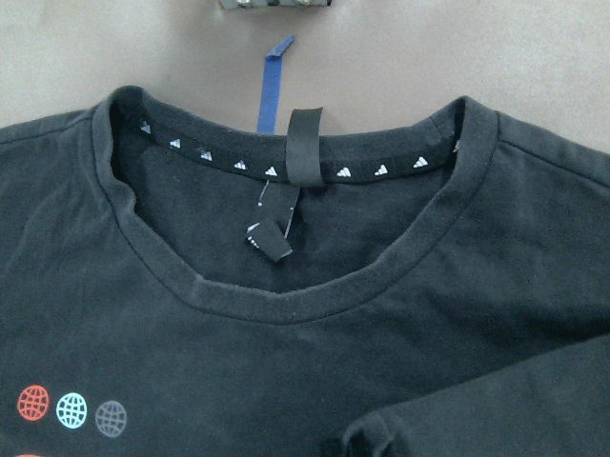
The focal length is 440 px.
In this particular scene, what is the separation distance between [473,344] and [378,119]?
0.386 feet

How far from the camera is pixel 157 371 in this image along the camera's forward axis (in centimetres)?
22.2

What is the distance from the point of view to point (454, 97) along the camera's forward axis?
0.725 ft

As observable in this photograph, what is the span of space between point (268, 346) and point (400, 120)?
13.0 cm

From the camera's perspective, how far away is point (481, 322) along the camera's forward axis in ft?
0.645

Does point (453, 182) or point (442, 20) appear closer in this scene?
point (453, 182)

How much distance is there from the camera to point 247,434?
0.209m

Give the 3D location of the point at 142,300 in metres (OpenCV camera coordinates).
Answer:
(-0.085, 0.038, 0.229)

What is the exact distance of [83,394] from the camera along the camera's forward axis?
22.6 centimetres

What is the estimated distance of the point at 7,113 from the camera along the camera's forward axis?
0.271m

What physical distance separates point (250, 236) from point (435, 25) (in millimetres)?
145

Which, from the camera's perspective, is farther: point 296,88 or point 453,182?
point 296,88

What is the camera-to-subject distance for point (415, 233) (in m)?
0.208

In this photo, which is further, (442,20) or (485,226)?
(442,20)

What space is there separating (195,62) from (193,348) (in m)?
0.158

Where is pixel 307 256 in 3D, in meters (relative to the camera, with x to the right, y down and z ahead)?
(0.001, 0.015, 0.216)

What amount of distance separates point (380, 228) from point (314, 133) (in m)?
0.056

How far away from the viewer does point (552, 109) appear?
212 mm

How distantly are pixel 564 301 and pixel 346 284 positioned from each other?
0.312ft

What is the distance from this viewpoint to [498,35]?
0.729ft

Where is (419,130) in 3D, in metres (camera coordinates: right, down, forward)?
(0.055, -0.046, 0.212)
